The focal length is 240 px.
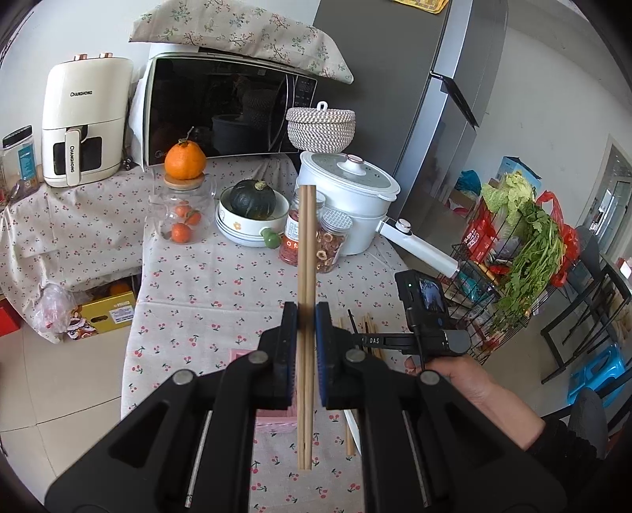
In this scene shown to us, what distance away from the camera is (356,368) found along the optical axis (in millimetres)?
70

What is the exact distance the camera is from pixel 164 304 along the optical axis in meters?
0.328

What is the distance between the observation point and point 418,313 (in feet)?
0.799

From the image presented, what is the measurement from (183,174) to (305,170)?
240 mm

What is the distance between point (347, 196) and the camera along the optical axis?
0.442 m

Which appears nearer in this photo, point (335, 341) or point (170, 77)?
point (335, 341)

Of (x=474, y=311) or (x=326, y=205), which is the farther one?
(x=474, y=311)

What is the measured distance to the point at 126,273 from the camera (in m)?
0.516

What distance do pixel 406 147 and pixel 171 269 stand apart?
0.678m

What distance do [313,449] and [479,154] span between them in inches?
115.80

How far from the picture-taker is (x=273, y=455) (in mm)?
206

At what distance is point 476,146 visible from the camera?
203.9 centimetres

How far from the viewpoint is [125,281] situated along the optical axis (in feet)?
1.744

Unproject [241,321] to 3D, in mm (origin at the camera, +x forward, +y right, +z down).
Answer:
(354, -98, 112)

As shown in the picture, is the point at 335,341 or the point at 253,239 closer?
the point at 335,341

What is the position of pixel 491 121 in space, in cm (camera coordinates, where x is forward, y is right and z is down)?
(180.7, 204.6, -140.2)

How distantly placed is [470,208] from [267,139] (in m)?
2.438

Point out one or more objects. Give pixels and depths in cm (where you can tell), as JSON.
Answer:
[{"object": "grey fridge", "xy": [431, 118], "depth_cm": 54.3}, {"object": "woven basket", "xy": [321, 128], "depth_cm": 47.9}, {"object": "table", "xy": [205, 284], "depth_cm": 38.7}, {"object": "cream air fryer", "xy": [85, 122]}, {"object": "bowl", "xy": [249, 229], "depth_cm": 45.2}, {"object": "white pot", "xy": [348, 205], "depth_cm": 45.3}]
